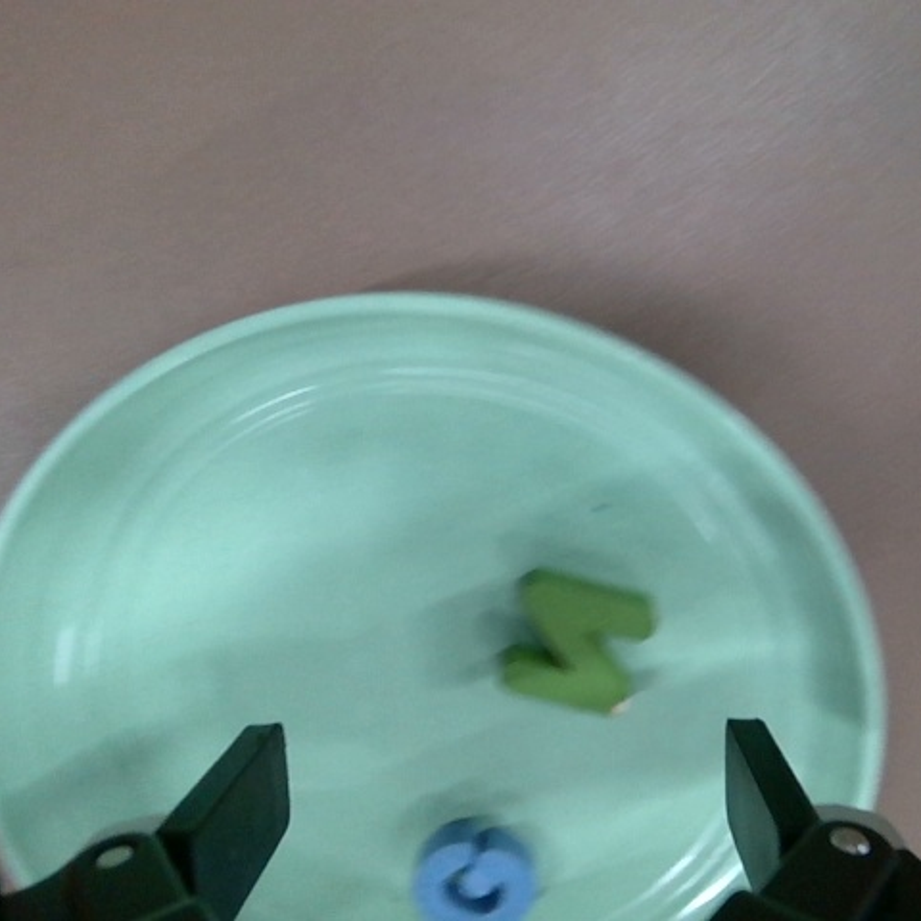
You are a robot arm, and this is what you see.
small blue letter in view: Y
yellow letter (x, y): not visible
